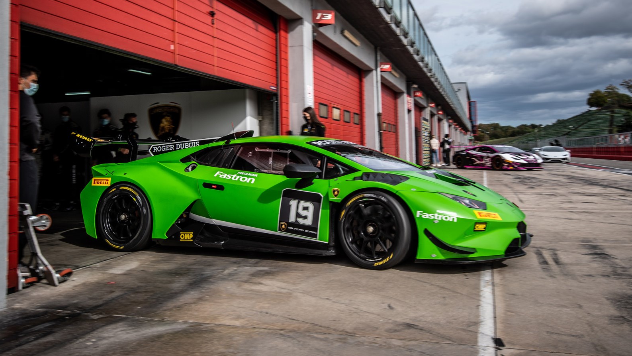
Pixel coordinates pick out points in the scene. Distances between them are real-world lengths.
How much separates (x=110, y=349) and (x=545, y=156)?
3153 centimetres

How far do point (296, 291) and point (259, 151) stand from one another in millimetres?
1693

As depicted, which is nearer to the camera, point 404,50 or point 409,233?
point 409,233

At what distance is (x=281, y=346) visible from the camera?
8.05ft

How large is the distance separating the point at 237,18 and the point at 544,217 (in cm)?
617

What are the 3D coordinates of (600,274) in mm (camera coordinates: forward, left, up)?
(3650, -2294, -777)

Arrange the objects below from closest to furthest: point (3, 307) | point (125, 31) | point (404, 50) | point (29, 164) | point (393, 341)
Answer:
point (393, 341)
point (3, 307)
point (29, 164)
point (125, 31)
point (404, 50)

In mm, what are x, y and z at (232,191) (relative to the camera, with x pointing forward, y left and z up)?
(4418, 803, -131)

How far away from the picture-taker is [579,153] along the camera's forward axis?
44.2m

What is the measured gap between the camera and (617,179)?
42.8ft

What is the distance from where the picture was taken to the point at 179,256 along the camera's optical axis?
4666mm

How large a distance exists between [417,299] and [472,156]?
19.0 meters

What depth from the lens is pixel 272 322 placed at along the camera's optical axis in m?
2.82

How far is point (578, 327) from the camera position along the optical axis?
2606 mm

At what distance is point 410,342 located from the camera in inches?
97.3

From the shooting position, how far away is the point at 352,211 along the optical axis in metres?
3.92

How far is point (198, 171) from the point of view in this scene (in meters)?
4.70

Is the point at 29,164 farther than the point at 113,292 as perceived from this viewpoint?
Yes

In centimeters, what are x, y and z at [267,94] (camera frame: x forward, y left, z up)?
(978, 103, 178)

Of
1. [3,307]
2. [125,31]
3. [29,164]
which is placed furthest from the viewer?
[125,31]

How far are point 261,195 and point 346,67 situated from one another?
11.0 meters

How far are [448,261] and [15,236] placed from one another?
132 inches

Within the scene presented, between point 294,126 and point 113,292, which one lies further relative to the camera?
point 294,126
